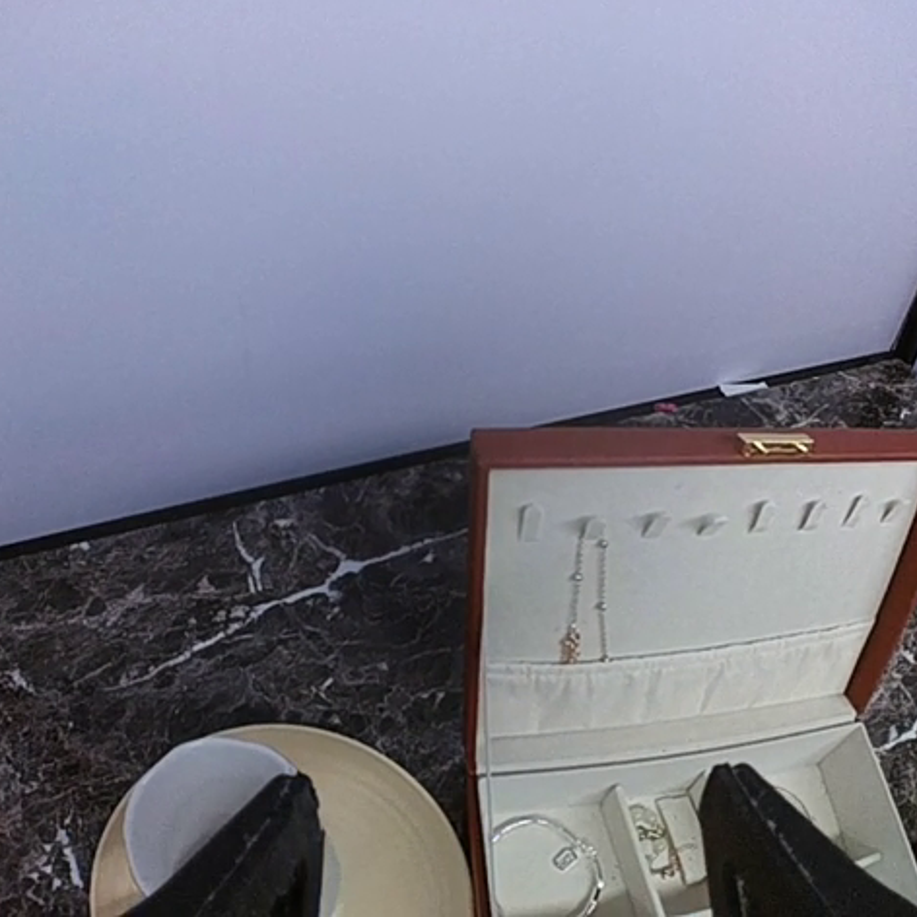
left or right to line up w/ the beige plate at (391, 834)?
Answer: Left
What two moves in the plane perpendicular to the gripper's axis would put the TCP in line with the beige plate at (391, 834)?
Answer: Left: 6.0 centimetres / down: 22.4 centimetres
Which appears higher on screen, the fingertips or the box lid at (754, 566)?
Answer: The box lid at (754, 566)
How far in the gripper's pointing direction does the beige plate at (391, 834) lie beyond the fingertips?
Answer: 14.1 centimetres
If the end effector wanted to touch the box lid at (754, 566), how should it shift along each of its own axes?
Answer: Right: 11.4 centimetres / down: 7.7 centimetres / forward: 18.0 centimetres
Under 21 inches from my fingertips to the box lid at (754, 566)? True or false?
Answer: True
